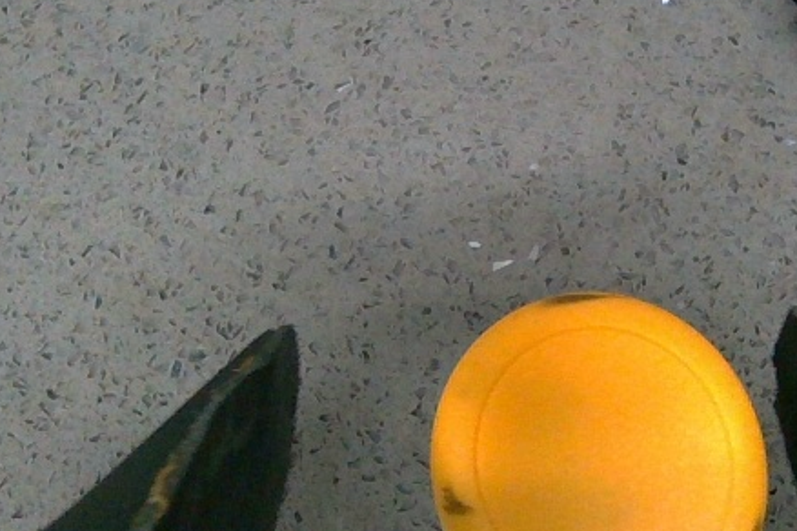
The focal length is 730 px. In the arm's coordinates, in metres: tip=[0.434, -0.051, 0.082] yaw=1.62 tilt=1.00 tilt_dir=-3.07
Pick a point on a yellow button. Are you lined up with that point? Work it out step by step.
Yellow button: pixel (597, 451)
Going straight down, the gripper lands at: (521, 343)
Gap right in the image ≈ 0.007 m
Gap up in the image ≈ -0.016 m
Image right, in the arm's axes = (cos(yaw), sin(yaw)) = (cos(1.62), sin(1.62)) = (-0.049, 0.999)
Image up, in the arm's axes = (-sin(yaw), cos(yaw)) = (-0.999, -0.049)
Move = gap right × image right + gap up × image up = 0.007 × (-0.049, 0.999) + (-0.016) × (-0.999, -0.049) = (0.016, 0.008) m
Goal = tip + move = (0.434, -0.051) + (0.016, 0.008) = (0.450, -0.043) m
Distance to move = √(0.016² + 0.008²) = 0.018 m
Lined up (within 0.02 m)? 0.018 < 0.02, so yes
